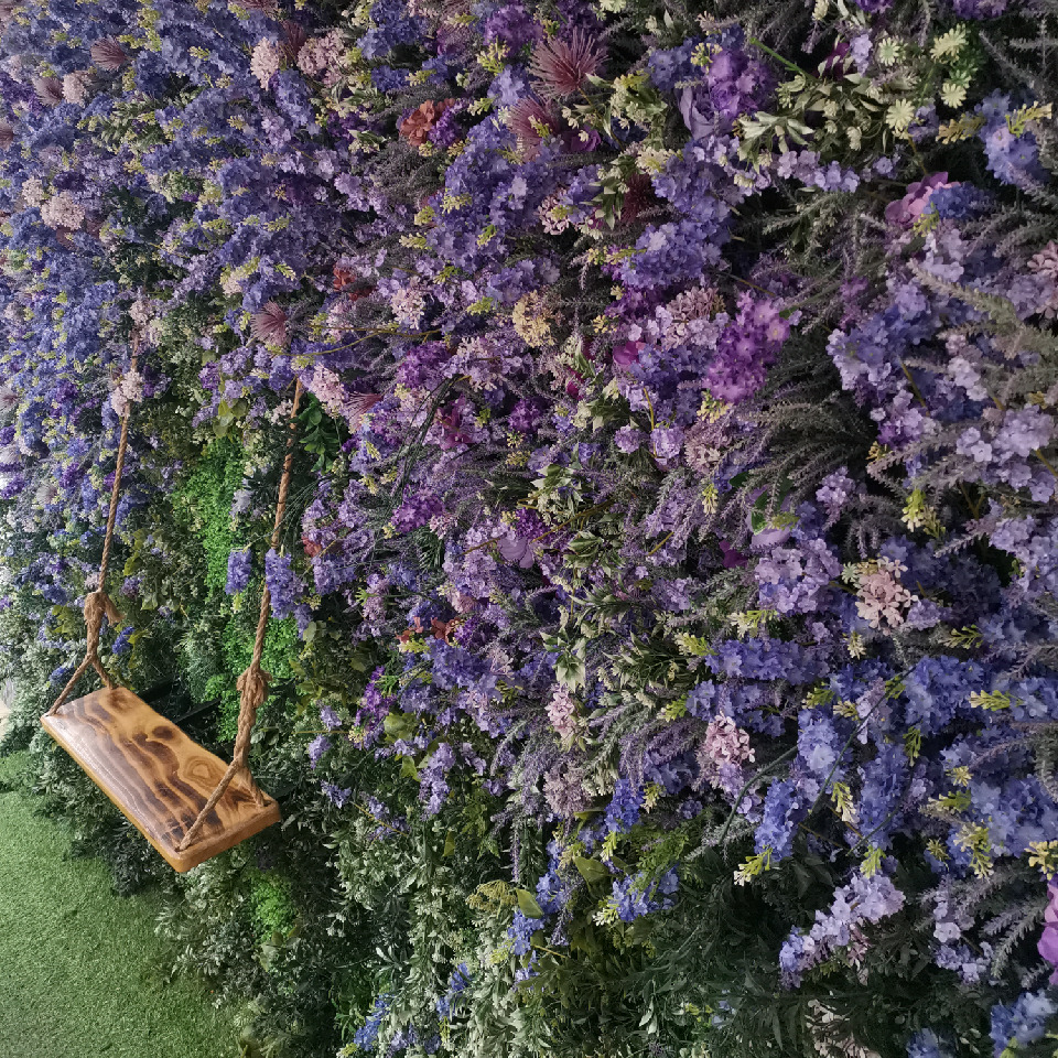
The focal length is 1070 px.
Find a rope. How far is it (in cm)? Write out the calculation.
Position in the image: (252, 673)
Opposite edges: (183, 849), (299, 379)
Size in the image = sqrt((299 - 183)^2 + (849 - 379)^2) = 484 px
Real size: about 93.7 cm
Depth = focal length * real size / size in the image = 1070 * 93.7 / 484 = 207.1 cm
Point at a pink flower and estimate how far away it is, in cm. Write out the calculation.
Position in the image: (915, 200)
Opposite edges: (889, 223), (946, 173)
Size in the image = sqrt((946 - 889)^2 + (223 - 173)^2) = 76 px
Real size: about 9.4 cm
Depth = focal length * real size / size in the image = 1070 * 9.4 / 76 = 132.3 cm
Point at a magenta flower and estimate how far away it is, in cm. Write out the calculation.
Position in the image: (564, 65)
Opposite edges: (536, 83), (595, 44)
Size in the image = sqrt((595 - 536)^2 + (83 - 44)^2) = 71 px
Real size: about 9.9 cm
Depth = focal length * real size / size in the image = 1070 * 9.9 / 71 = 149.2 cm
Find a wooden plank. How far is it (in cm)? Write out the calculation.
Position in the image: (158, 775)
Opposite edges: (65, 704), (244, 839)
Size in the image = sqrt((244 - 65)^2 + (839 - 704)^2) = 224 px
Real size: about 49.3 cm
Depth = focal length * real size / size in the image = 1070 * 49.3 / 224 = 235.5 cm
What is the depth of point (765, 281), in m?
1.44
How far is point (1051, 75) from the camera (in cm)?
126.2
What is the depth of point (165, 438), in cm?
287.3
